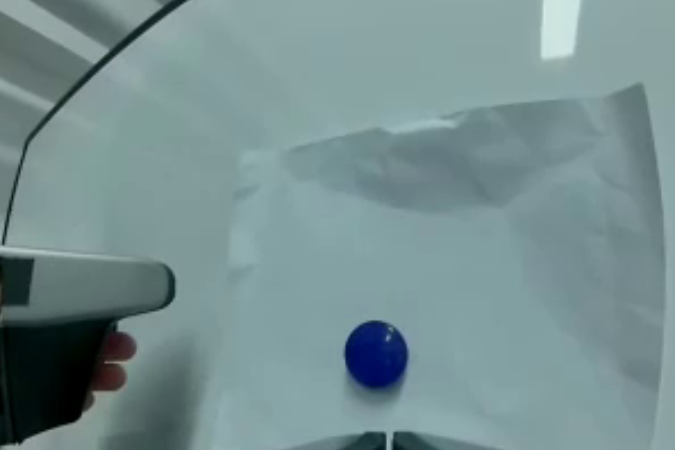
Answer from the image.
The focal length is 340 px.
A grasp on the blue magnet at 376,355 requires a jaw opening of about 2.7cm.
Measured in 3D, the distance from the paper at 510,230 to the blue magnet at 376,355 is 7.7cm.
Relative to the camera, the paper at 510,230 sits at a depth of 14.1cm.
